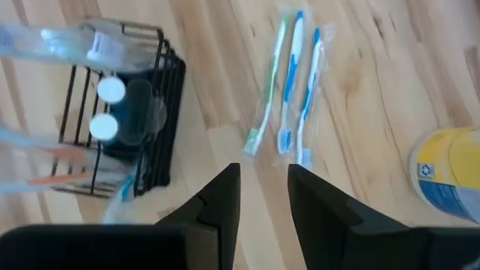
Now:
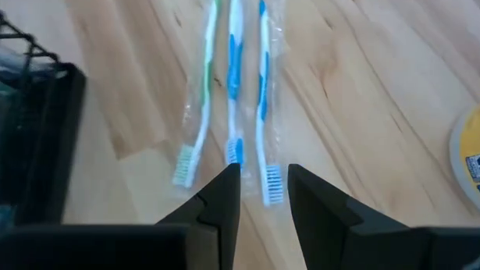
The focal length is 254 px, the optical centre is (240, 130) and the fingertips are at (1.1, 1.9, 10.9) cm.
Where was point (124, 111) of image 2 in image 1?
[211, 97]
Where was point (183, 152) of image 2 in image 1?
[251, 133]
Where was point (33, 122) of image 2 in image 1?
[159, 100]
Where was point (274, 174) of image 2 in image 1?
[305, 155]
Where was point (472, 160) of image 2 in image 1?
[420, 165]
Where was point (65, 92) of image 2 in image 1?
[177, 79]
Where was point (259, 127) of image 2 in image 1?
[301, 125]
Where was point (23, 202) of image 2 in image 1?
[151, 153]
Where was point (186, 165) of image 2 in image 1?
[253, 142]
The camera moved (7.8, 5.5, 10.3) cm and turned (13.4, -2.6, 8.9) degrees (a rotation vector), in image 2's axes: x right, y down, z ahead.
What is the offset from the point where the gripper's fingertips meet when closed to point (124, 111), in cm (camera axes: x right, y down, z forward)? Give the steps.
Same point in image 1: (211, 97)
Lens distortion: small
With the camera's turn undone = (211, 97) rotated by (-13.4, 2.6, -8.9) degrees = (223, 160)
Disparity in x = 223 - 124 = 99 px
Pixels from centre = 223 - 240 = -17 px
Depth = (focal length · move right - pixels from centre · move ahead) / disparity = (254 · 7.8 - (-17) · 10.3) / 99 = (1981.2 - (-175.1)) / 99 = 2156.3 / 99 = 21.8 cm
Right of the camera = (x - centre x) · depth / focal length = (124 - 240) · 21.8 / 254 = -10.0 cm
Down from the camera = (y - centre y) · depth / focal length = (111 - 130) · 21.8 / 254 = -1.6 cm
Offset = (right, down, depth) - fingertips = (-10.0, -1.6, 21.8) - (1.1, 1.9, 10.9) = (-11.1, -3.5, 10.9) cm
Is that point where the fingertips would close? no
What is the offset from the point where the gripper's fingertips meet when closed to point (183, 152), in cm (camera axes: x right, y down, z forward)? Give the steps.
Same point in image 1: (251, 133)
Lens distortion: small
With the camera's turn undone = (251, 133) rotated by (-13.4, 2.6, -8.9) degrees = (268, 191)
Disparity in x = 268 - 183 = 85 px
Pixels from centre = 268 - 240 = 28 px
Depth = (focal length · move right - pixels from centre · move ahead) / disparity = (254 · 7.8 - 28 · 10.3) / 85 = (1981.2 - 288.4) / 85 = 1692.8 / 85 = 19.9 cm
Right of the camera = (x - centre x) · depth / focal length = (183 - 240) · 19.9 / 254 = -4.5 cm
Down from the camera = (y - centre y) · depth / focal length = (152 - 130) · 19.9 / 254 = 1.7 cm
Offset = (right, down, depth) - fingertips = (-4.5, 1.7, 19.9) - (1.1, 1.9, 10.9) = (-5.6, -0.2, 9.0) cm
Is that point where the fingertips would close? no
